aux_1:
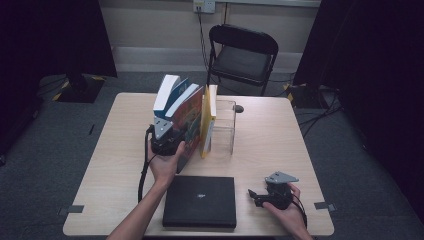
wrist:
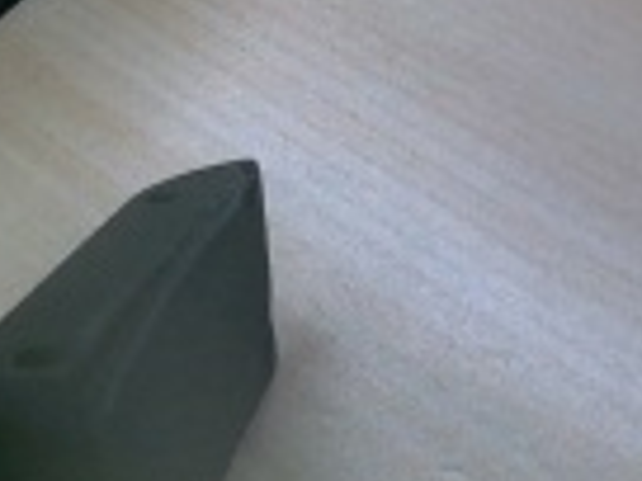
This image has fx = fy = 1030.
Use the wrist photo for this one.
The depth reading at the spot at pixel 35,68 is 13.2 centimetres.
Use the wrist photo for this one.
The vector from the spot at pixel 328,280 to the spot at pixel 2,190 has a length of 3.9 centimetres.
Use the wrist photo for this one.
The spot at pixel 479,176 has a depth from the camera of 11.4 centimetres.
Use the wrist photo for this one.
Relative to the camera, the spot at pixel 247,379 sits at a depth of 10.2 centimetres.
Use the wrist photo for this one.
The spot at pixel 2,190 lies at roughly 12.5 centimetres from the camera.
